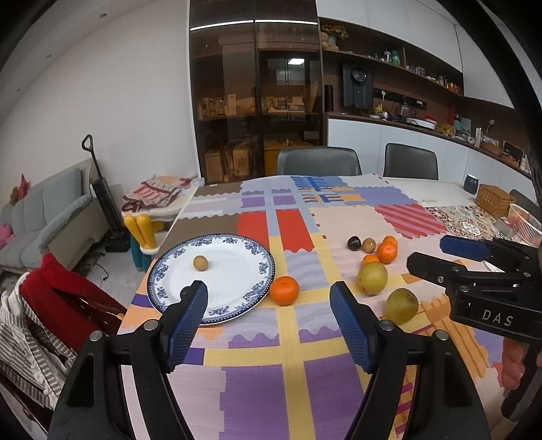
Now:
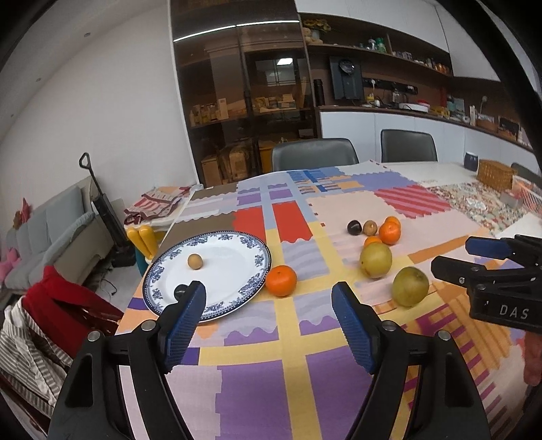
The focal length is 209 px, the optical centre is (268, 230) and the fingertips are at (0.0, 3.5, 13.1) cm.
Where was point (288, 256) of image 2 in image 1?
[290, 265]
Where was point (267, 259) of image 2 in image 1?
[271, 267]
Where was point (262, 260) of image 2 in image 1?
[266, 268]
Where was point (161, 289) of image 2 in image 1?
[165, 287]
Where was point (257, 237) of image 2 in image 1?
[260, 243]
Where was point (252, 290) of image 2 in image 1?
[256, 297]
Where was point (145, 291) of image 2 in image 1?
[150, 289]
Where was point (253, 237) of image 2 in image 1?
[257, 242]
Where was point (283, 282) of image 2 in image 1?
[287, 292]
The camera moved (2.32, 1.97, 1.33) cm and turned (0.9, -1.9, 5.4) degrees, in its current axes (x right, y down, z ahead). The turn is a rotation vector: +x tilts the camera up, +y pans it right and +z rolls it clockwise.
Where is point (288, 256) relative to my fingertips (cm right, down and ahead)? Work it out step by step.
In image 1: (290, 265)
Lens distortion: too large to triangulate
Estimated depth ≈ 33.5 cm
Right of the camera = (x − centre x) × depth ÷ focal length = (288 − 268) × 33.5 ÷ 209 = 3.2 cm
Down from the camera = (y − centre y) × depth ÷ focal length = (256 − 230) × 33.5 ÷ 209 = 4.2 cm
Offset = (right, down, depth) − fingertips = (3.2, 4.2, 33.5) − (0.0, 3.5, 13.1) = (3.2, 0.7, 20.4) cm
Between the fingers? no
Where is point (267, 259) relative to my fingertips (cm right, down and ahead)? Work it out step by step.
In image 1: (271, 267)
Lens distortion: small
With the camera's turn undone = (271, 267) rotated by (-0.9, 1.9, -5.4) degrees = (282, 270)
Disparity in x = 282 − 267 = 15 px
Pixels from centre = 282 − 268 = 14 px
Depth = (focal length × move right − pixels from centre × move ahead) ÷ disparity = (209 × 2.32 − 14 × 1.33) ÷ 15 = (484.88 − 18.62) ÷ 15 = 466.26 ÷ 15 = 31.1 cm
Right of the camera = (x − centre x) × depth ÷ focal length = (267 − 268) × 31.1 ÷ 209 = -0.1 cm
Down from the camera = (y − centre y) × depth ÷ focal length = (259 − 230) × 31.1 ÷ 209 = 4.3 cm
Offset = (right, down, depth) − fingertips = (-0.1, 4.3, 31.1) − (0.0, 3.5, 13.1) = (-0.1, 0.8, 18.0) cm
Between the fingers? no
